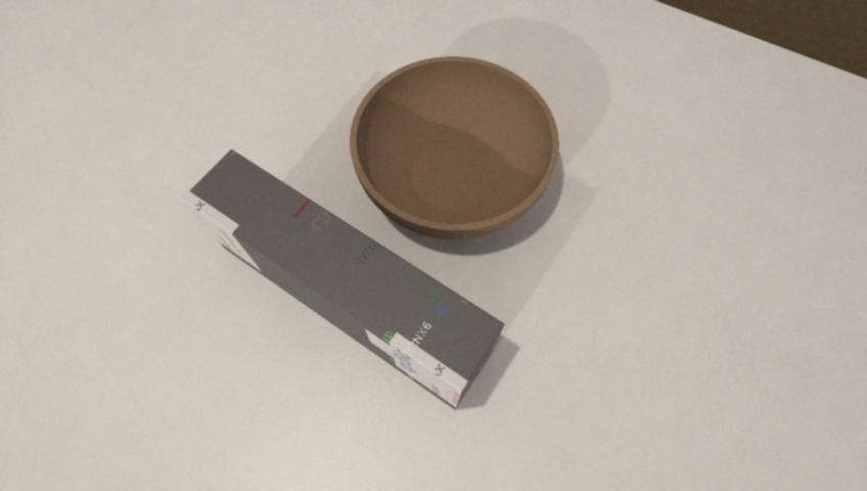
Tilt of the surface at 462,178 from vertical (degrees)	90
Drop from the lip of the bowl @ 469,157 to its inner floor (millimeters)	42
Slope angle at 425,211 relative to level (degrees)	30
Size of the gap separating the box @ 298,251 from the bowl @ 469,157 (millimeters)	24
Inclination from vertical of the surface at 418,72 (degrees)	4
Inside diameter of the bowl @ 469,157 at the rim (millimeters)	113
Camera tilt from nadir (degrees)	24
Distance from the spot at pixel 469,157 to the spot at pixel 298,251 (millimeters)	143
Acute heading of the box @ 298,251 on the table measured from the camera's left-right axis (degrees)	34
